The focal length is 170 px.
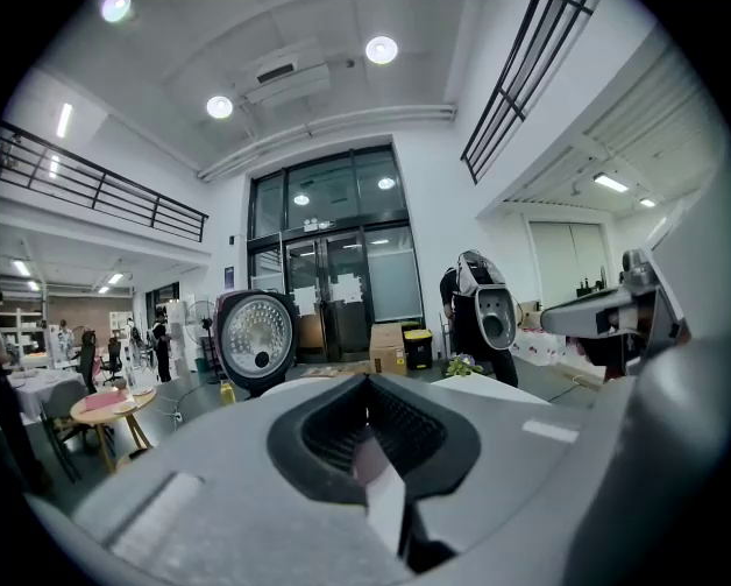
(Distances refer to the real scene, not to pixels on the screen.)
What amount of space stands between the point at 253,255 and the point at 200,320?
1.84 m

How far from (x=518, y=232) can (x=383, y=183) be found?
2899mm

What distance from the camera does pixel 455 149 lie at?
110.34 inches

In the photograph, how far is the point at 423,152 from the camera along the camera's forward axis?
2902 millimetres

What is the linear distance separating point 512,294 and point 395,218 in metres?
2.63

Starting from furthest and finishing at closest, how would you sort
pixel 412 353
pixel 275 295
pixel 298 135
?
pixel 298 135 → pixel 412 353 → pixel 275 295

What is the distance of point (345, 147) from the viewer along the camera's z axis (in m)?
3.27

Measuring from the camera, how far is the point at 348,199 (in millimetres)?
3410

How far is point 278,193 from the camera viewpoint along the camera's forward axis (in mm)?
3629

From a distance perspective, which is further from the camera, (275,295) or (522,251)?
(522,251)

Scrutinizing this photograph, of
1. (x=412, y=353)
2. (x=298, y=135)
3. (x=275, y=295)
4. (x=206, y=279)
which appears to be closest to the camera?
(x=275, y=295)

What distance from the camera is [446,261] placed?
112.15 inches

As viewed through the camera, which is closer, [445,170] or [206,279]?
[445,170]

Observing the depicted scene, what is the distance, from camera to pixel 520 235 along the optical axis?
265.8 centimetres

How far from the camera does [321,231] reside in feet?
10.78

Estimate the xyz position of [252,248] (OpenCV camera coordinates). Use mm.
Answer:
(-2560, -997, 3501)

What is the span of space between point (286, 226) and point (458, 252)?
3.51 meters

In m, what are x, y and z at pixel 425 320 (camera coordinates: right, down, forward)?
(1.063, 0.498, 3.016)

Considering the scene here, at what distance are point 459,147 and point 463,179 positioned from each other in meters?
0.86

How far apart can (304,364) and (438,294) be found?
112.46 inches

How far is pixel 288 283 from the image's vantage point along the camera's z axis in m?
3.41

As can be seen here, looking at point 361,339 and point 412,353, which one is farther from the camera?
point 361,339

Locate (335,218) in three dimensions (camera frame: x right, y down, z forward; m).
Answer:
(-0.590, -1.487, 3.314)
